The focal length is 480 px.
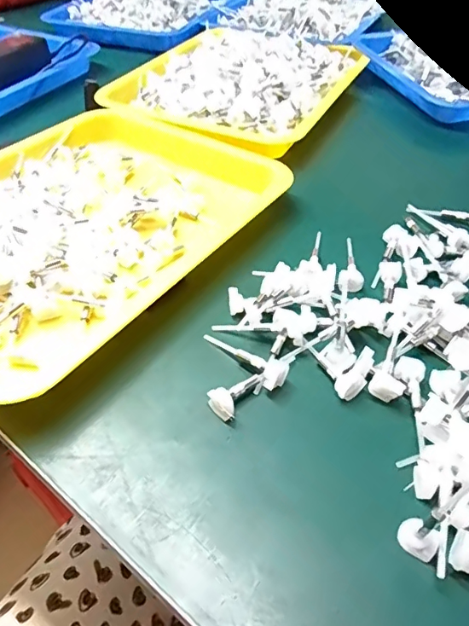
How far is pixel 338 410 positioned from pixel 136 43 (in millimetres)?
738

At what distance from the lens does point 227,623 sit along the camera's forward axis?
22.0 centimetres

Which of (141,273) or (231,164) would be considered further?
(231,164)

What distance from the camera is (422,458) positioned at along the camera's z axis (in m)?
0.267

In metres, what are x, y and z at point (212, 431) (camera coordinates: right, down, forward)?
(-0.013, 0.071, 0.289)

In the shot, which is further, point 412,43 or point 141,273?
point 412,43

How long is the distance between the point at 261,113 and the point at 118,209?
0.742 ft

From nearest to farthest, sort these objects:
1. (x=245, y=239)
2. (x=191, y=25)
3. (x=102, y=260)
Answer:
1. (x=102, y=260)
2. (x=245, y=239)
3. (x=191, y=25)

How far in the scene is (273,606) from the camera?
225mm

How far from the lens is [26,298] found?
0.347 m

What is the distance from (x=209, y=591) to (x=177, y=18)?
2.866ft

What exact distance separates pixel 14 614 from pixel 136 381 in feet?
0.920

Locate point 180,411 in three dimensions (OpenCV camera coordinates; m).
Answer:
(-0.033, 0.061, 0.298)

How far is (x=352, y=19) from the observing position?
2.618 feet

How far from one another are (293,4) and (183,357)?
753mm

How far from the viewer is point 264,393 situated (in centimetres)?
30.8

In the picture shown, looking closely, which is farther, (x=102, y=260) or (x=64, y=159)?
(x=64, y=159)

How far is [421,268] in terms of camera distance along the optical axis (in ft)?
1.247

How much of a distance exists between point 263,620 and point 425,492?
10.6 centimetres

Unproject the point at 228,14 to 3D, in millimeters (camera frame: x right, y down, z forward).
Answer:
(-10, -522, 842)

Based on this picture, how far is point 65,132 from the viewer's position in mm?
520

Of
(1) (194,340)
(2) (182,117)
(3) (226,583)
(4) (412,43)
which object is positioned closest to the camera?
(3) (226,583)

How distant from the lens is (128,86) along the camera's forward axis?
0.618 meters
